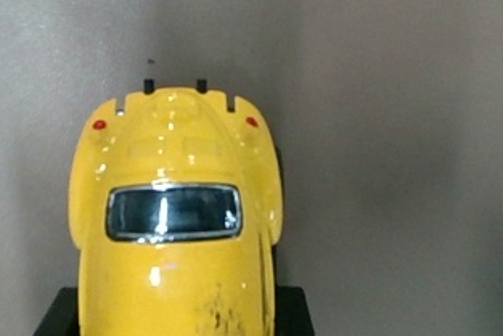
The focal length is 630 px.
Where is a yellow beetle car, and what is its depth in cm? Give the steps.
Position in the image: (175, 177)
Edges: (79, 272), (272, 272)
Apparent span = 272 - 79 = 193 px
Real span ≈ 4.1 cm
Distance from the camera = focal length × real span / apparent span = 630 × 4.1 / 193 = 13.4 cm
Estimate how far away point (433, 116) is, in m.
0.215
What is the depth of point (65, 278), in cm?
20.7
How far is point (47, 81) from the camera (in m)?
0.199
